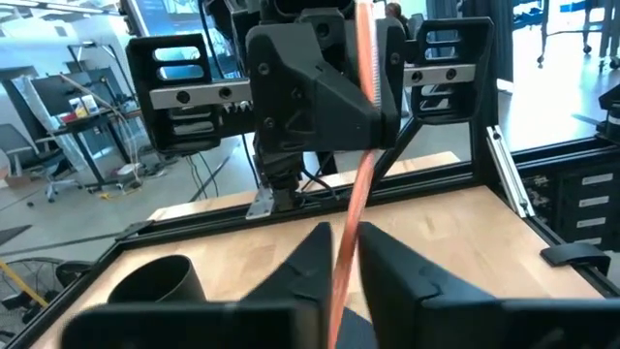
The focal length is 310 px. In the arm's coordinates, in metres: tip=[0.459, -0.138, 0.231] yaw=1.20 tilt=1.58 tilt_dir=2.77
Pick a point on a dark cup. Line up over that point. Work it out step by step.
Dark cup: at (165, 281)
Spot straight below the gripper: below the picture
Offset right in the picture ~ -0.206 m
Offset up in the picture ~ 0.188 m
Picture right, in the arm's axes = (cos(yaw), sin(yaw)) = (cos(1.20), sin(1.20)) = (0.362, 0.932)
Picture up, in the arm's axes = (-sin(yaw), cos(yaw)) = (-0.932, 0.362)
Move = offset right * picture right + offset up * picture up = -0.206 * (0.362, 0.932) + 0.188 * (-0.932, 0.362) = (-0.250, -0.124) m
Target = tip + move = (0.459, -0.138) + (-0.250, -0.124) = (0.209, -0.262) m
Length of the move = sqrt((-0.250)**2 + (-0.124)**2) = 0.279 m
Lined up before the move (within 0.02 m)? 0.279 >= 0.02, so no
